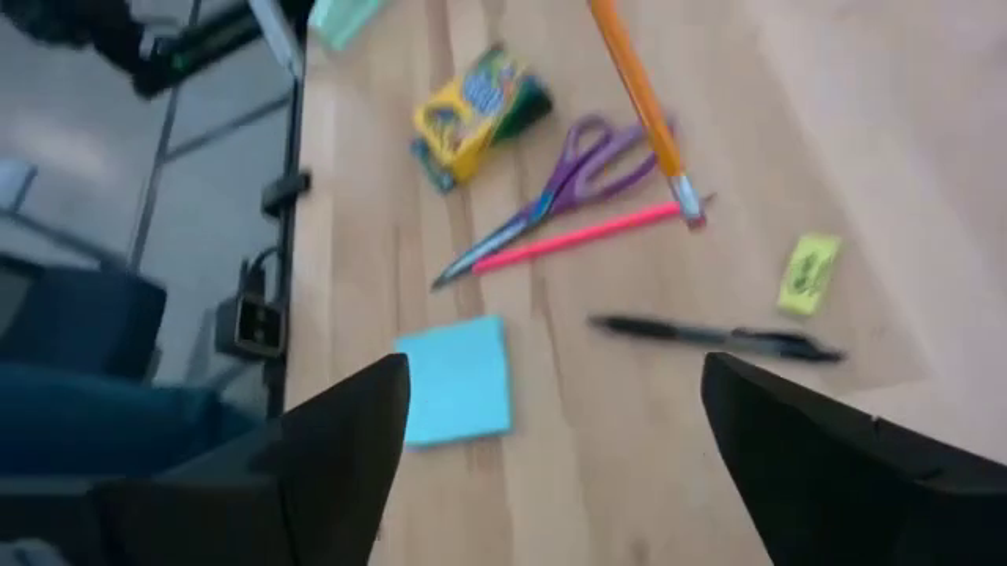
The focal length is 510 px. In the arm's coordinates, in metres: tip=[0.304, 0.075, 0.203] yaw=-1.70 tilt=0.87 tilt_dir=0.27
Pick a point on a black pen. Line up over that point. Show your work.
Black pen: at (715, 337)
Spot straight below the gripper: (681, 460)
Error right in the picture: about 0.028 m
Error up in the picture: about 0.067 m
Picture right, in the arm's axes = (cos(yaw), sin(yaw)) = (cos(-1.70), sin(-1.70)) = (-0.129, -0.992)
Picture up, in the arm's axes = (-sin(yaw), cos(yaw)) = (0.992, -0.129)
Move = error right * picture right + error up * picture up = 0.028 * (-0.129, -0.992) + 0.067 * (0.992, -0.129) = (0.063, -0.036) m
Goal = tip + move = (0.304, 0.075) + (0.063, -0.036) = (0.367, 0.039) m
Distance to move = sqrt(0.063^2 + (-0.036)^2) = 0.073 m
Lined up already (within 0.02 m)? 0.073 >= 0.02, so no
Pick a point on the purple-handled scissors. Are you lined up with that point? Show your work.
Purple-handled scissors: at (568, 178)
Spot straight below the gripper: (681, 460)
Error right in the picture: about -0.053 m
Error up in the picture: about 0.196 m
Picture right, in the arm's axes = (cos(yaw), sin(yaw)) = (cos(-1.70), sin(-1.70)) = (-0.129, -0.992)
Picture up, in the arm's axes = (-sin(yaw), cos(yaw)) = (0.992, -0.129)
Move = error right * picture right + error up * picture up = -0.053 * (-0.129, -0.992) + 0.196 * (0.992, -0.129) = (0.201, 0.027) m
Goal = tip + move = (0.304, 0.075) + (0.201, 0.027) = (0.505, 0.102) m
Distance to move = sqrt(0.201^2 + 0.027^2) = 0.203 m
Lined up (within 0.02 m)? 0.203 >= 0.02, so no
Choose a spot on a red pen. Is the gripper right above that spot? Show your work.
Red pen: at (581, 236)
Spot straight below the gripper: (681, 460)
Error right in the picture: about -0.048 m
Error up in the picture: about 0.149 m
Picture right, in the arm's axes = (cos(yaw), sin(yaw)) = (cos(-1.70), sin(-1.70)) = (-0.129, -0.992)
Picture up, in the arm's axes = (-sin(yaw), cos(yaw)) = (0.992, -0.129)
Move = error right * picture right + error up * picture up = -0.048 * (-0.129, -0.992) + 0.149 * (0.992, -0.129) = (0.154, 0.028) m
Goal = tip + move = (0.304, 0.075) + (0.154, 0.028) = (0.458, 0.103) m
Distance to move = sqrt(0.154^2 + 0.028^2) = 0.157 m
Lined up (within 0.02 m)? 0.157 >= 0.02, so no
